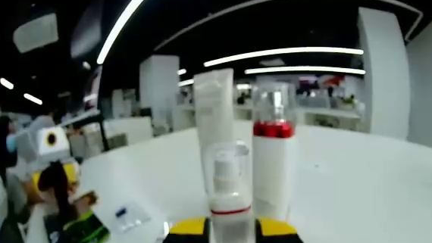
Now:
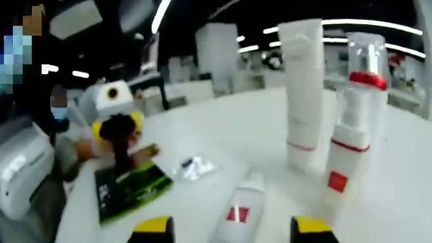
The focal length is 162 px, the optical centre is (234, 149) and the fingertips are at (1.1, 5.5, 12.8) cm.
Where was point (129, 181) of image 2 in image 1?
[73, 229]
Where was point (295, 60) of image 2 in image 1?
[205, 113]
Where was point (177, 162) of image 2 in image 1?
[113, 211]
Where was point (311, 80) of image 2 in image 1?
[220, 134]
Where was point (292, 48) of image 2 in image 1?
[203, 100]
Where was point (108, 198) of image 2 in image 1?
out of view
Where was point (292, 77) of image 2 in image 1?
[202, 131]
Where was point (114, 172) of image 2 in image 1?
[59, 220]
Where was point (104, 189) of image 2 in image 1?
[55, 235]
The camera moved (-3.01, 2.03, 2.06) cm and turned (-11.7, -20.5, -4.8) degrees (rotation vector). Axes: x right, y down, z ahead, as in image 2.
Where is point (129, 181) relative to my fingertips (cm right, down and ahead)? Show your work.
Same point in image 1: (73, 229)
Lens distortion: too large to triangulate
Depth ≈ 20.2 cm
Right of the camera ≈ -15.7 cm
Down from the camera ≈ 4.8 cm
Offset = (right, down, depth) - fingertips = (-15.7, 4.8, 20.2) - (1.1, 5.5, 12.8) = (-16.8, -0.7, 7.4) cm
Would closing now pinch that exact spot? no
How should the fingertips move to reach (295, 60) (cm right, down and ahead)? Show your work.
Same point in image 1: (205, 113)
Lens distortion: too large to triangulate
Depth ≈ 14.8 cm
Right of the camera ≈ 6.6 cm
Down from the camera ≈ -9.7 cm
Offset = (right, down, depth) - fingertips = (6.6, -9.7, 14.8) - (1.1, 5.5, 12.8) = (5.5, -15.2, 2.0) cm
Would closing now pinch that exact spot? no
